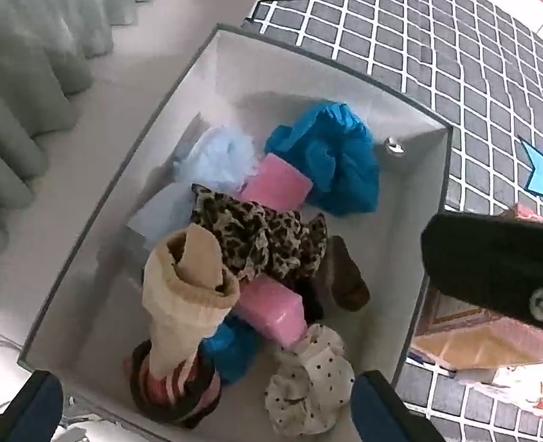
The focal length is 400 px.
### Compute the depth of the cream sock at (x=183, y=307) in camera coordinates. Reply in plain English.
Depth: 7.5 in.

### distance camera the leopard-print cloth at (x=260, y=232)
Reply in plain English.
Maybe 9.0 in.

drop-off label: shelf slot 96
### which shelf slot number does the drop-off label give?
The label gives shelf slot 96.

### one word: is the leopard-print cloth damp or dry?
Can't tell

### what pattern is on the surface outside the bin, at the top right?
It has a grid of dark lines on a light background.

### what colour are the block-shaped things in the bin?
pink

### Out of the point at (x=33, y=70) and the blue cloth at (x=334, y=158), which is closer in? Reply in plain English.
It looks like the blue cloth at (x=334, y=158) is nearer.

